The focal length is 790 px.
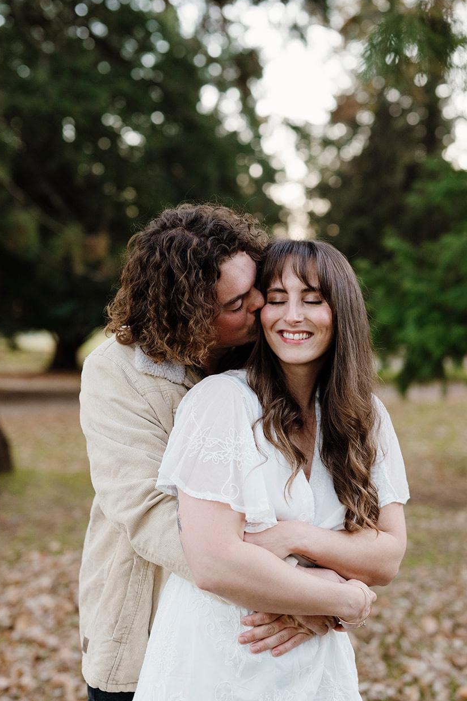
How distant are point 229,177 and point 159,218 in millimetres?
18801

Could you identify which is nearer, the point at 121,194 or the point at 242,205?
the point at 242,205

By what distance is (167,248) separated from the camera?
2.26m

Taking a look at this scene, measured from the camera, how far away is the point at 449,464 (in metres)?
12.5

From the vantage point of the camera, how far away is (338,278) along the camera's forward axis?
210 cm

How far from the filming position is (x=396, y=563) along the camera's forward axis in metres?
2.07

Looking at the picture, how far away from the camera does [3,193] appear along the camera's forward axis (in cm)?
1376

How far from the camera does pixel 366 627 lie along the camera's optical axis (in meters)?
5.65

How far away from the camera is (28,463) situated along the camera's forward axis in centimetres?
1166

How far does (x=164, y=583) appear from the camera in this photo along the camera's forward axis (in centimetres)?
224

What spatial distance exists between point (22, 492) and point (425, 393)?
17046mm

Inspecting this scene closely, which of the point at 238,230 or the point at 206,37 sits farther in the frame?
the point at 206,37

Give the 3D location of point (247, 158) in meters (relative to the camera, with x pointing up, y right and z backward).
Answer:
(5.21, 0.37, -21.49)

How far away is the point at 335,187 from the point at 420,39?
16.1m

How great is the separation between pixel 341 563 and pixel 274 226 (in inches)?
802

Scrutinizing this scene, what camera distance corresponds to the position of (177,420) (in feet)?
6.58

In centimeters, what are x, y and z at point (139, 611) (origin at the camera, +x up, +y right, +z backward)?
(-74, -27, -222)

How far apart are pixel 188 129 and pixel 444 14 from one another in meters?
15.7

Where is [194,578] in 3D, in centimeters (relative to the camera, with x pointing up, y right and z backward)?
(-53, -9, -184)

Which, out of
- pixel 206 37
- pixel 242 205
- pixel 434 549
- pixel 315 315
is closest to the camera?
pixel 315 315

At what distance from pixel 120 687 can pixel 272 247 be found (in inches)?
52.0

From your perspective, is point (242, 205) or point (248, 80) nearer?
point (242, 205)

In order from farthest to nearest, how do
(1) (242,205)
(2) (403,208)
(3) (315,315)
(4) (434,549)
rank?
(2) (403,208) > (4) (434,549) > (1) (242,205) > (3) (315,315)
